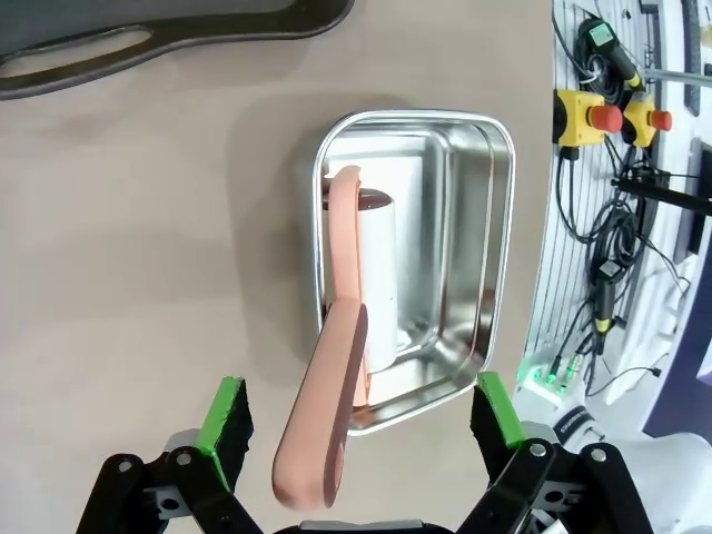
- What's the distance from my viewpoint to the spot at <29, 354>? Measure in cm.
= 17.9
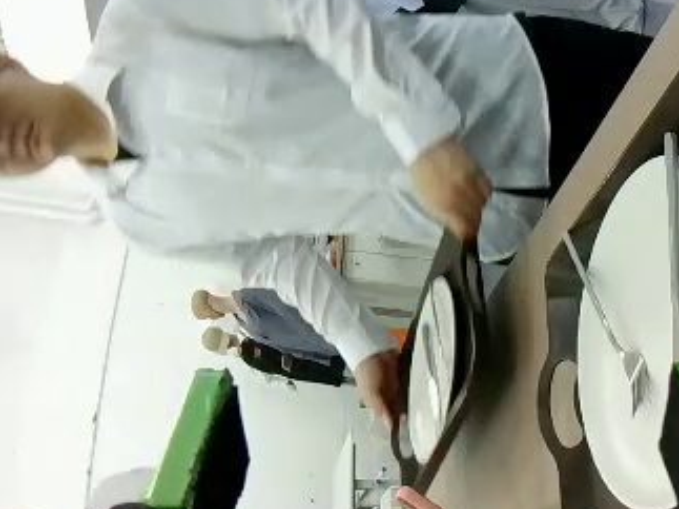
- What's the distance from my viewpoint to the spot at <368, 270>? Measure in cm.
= 455.8
